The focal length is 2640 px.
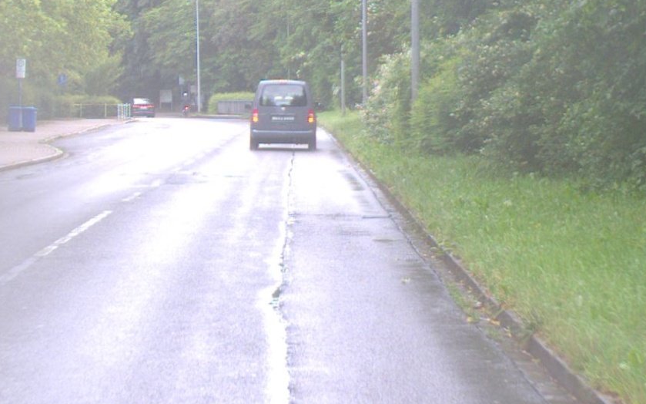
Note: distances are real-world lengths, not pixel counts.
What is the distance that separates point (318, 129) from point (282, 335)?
171ft

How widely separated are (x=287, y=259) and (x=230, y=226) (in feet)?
16.7

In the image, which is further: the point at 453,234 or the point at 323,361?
the point at 453,234

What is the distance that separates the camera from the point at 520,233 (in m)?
20.9

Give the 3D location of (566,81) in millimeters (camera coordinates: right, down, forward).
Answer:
(2648, -1305, 28820)

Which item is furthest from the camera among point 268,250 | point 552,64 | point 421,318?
point 552,64

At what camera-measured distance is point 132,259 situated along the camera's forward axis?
2247cm

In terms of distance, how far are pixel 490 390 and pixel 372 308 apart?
4.80 m

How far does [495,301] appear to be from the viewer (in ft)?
59.6

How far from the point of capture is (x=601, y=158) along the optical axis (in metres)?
28.0

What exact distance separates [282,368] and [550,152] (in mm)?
17837

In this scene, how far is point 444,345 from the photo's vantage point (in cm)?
1543

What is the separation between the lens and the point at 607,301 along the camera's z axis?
581 inches

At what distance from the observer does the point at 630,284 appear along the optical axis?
1570 centimetres

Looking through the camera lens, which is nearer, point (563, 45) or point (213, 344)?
point (213, 344)

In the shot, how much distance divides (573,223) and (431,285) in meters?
1.48

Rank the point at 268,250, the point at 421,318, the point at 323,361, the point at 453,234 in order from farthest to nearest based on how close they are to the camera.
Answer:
1. the point at 453,234
2. the point at 268,250
3. the point at 421,318
4. the point at 323,361

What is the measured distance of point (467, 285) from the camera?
19518 mm

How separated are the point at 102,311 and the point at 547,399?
513 cm

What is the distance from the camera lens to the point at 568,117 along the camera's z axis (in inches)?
1210

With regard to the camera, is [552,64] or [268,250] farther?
[552,64]

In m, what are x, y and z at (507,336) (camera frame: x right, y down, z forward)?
(1.11, 0.80, 16.02)

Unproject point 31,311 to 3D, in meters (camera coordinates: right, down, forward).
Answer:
(-1.91, 0.71, 17.27)
